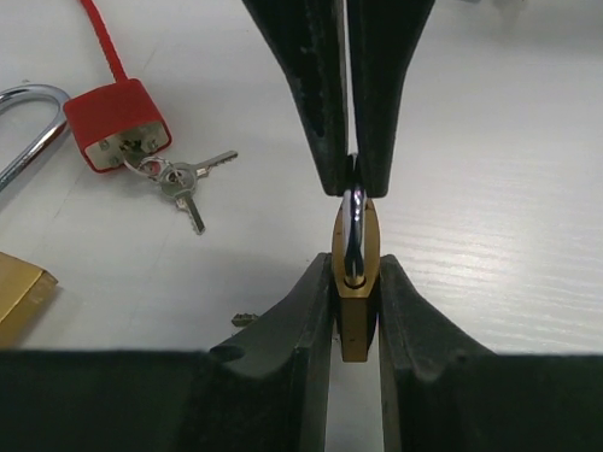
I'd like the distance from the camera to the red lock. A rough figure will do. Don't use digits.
Nineteen centimetres.

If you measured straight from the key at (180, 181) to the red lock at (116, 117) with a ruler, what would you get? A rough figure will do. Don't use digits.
Four centimetres.

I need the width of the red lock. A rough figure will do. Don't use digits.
Three centimetres.

